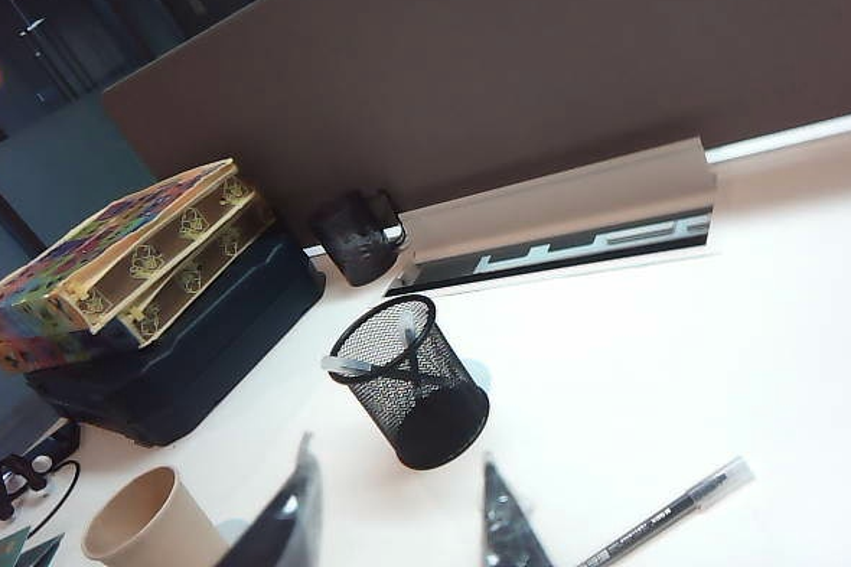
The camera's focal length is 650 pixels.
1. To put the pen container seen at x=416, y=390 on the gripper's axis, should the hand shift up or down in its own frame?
down
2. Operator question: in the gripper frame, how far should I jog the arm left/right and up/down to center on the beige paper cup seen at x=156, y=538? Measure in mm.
193mm left and 323mm down
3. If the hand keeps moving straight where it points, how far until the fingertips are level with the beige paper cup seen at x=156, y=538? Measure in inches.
7.6in
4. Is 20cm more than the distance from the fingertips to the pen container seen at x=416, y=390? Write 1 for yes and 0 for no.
0
